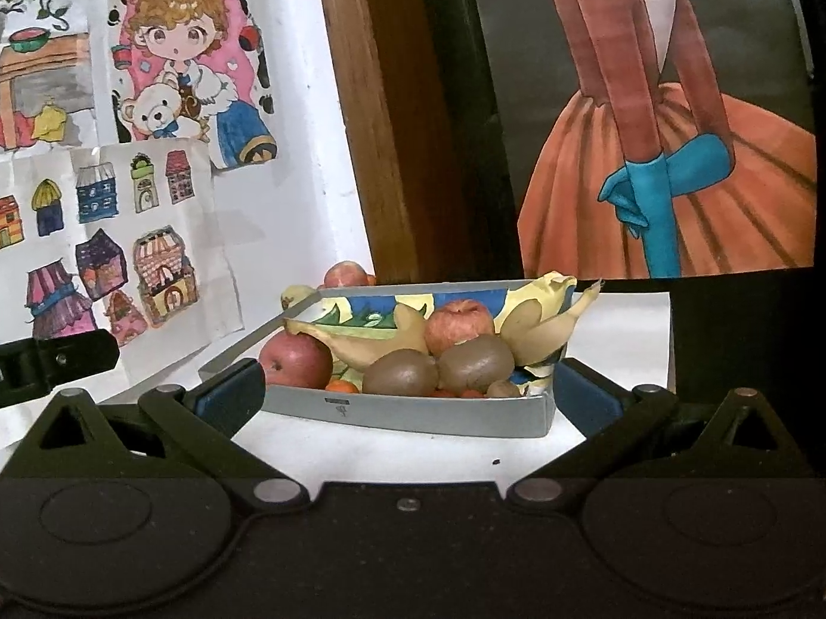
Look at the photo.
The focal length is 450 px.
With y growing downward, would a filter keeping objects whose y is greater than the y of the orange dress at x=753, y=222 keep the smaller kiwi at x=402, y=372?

yes

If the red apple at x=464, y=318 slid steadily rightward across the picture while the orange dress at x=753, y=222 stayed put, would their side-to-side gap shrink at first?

yes

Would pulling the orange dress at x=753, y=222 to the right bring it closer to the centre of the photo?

no

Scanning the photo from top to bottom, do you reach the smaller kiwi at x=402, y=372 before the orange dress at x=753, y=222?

no

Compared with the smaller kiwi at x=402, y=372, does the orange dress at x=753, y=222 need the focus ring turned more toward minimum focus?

no

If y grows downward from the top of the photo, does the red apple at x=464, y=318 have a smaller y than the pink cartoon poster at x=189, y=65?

no

